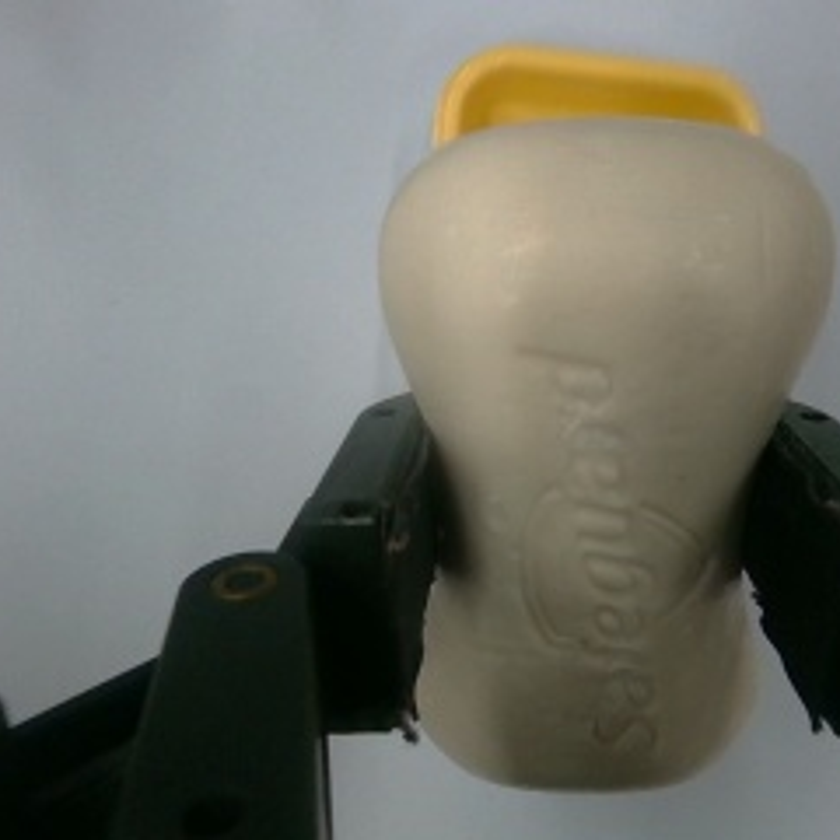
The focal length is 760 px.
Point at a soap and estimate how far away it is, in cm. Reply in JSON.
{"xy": [610, 246], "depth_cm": 6.4}
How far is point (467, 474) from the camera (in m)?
0.076
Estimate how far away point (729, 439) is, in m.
0.074
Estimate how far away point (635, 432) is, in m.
0.071
